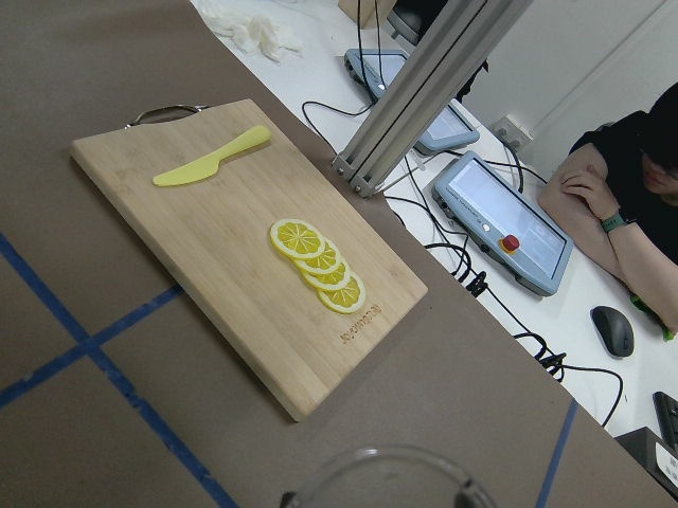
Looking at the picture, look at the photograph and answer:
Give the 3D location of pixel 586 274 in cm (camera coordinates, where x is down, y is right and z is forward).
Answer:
(4.8, 52.5, 104.5)

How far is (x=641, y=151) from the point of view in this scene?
105.1cm

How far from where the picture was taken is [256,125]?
23.38 inches

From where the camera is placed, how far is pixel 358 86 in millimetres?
1032

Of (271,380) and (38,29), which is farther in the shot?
(38,29)

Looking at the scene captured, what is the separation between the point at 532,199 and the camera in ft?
3.629

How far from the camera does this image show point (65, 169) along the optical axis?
451 mm

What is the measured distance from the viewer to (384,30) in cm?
127.8

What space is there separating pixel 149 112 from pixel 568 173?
0.925 metres

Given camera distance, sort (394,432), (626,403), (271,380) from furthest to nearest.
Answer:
1. (626,403)
2. (394,432)
3. (271,380)

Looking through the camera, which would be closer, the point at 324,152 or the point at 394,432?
the point at 394,432

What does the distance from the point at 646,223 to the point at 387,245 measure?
78.7 cm

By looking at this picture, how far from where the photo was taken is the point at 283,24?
39.44 inches

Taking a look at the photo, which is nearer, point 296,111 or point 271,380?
point 271,380

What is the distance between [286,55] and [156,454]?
807 mm

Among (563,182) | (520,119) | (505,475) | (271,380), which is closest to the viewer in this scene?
(271,380)

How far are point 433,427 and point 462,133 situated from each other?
74.1 cm

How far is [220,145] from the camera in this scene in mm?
544

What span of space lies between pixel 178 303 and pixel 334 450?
0.614 feet

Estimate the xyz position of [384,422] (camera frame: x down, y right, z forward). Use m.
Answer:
(0.162, 0.041, 0.464)

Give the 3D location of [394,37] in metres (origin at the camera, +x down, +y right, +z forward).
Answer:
(-0.626, 0.158, 1.425)

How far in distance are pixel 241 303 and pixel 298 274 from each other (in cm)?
7.3

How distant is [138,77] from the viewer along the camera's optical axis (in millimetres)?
568
